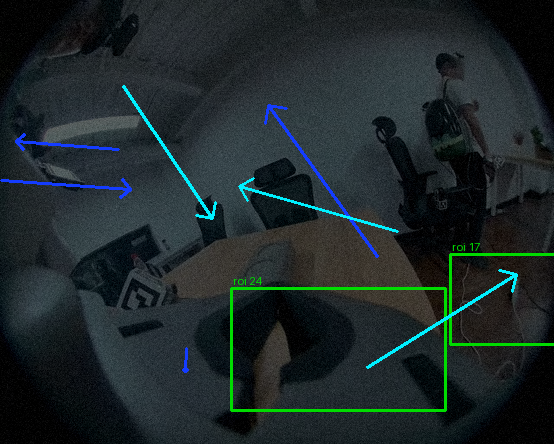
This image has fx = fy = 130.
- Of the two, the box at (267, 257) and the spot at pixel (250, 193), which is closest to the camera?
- The box at (267, 257) is the nearer one.
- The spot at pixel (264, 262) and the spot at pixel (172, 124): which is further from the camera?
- The spot at pixel (172, 124), I'd say.
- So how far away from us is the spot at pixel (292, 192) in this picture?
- Roughly 1.048 m from the viewpoint.
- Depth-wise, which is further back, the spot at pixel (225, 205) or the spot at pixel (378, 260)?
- The spot at pixel (225, 205) is the farther one.
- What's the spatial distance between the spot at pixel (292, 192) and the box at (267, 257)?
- It comes to 0.786 m.
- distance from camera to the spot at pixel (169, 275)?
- That's 0.679 m.
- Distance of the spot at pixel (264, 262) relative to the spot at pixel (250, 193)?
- About 1.482 m, straight-line.
